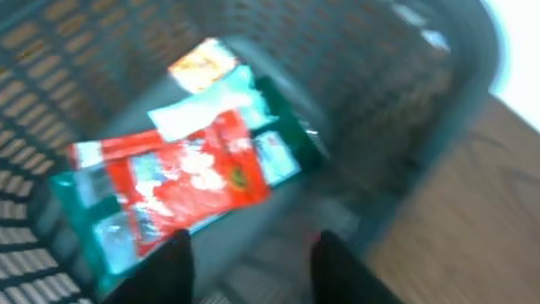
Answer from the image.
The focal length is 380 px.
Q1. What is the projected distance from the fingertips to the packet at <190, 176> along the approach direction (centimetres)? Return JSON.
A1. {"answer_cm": 28.6}

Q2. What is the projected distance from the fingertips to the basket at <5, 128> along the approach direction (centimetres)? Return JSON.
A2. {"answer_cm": 22.3}

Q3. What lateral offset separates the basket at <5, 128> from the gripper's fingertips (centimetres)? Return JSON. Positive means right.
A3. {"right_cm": -21.8}

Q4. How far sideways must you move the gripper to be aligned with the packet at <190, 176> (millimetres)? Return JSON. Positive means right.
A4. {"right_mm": -68}

